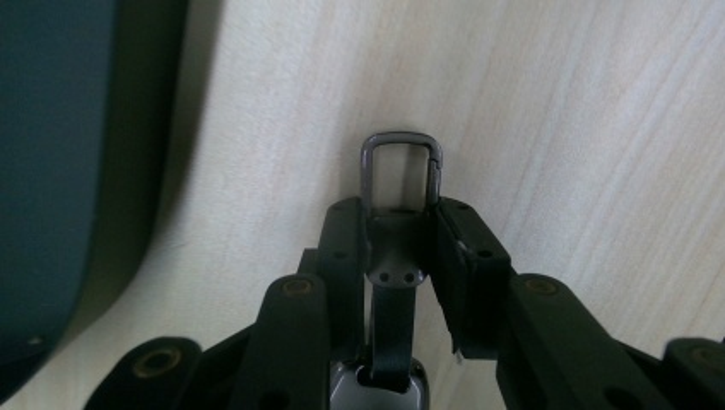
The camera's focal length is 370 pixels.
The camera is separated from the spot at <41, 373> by 12.1 centimetres.
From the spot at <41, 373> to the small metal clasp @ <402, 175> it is 13.4 centimetres.
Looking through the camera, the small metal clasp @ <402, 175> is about 9.4 centimetres away.
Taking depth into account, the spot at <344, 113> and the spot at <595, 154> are 7.3 centimetres apart.
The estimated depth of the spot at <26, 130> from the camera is 9.9 centimetres.
